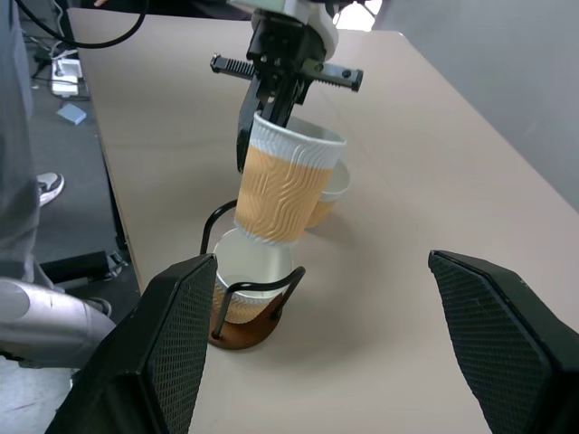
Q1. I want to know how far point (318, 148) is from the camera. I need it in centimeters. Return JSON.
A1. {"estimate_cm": 22.3}

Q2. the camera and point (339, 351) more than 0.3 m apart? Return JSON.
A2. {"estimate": true}

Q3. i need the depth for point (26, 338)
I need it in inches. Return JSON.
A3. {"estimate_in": 16.5}

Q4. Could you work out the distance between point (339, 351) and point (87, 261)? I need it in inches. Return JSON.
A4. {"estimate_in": 33.8}

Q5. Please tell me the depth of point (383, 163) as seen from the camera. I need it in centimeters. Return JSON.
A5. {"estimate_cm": 58.4}

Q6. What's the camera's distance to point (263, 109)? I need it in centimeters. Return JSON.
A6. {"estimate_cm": 27.2}

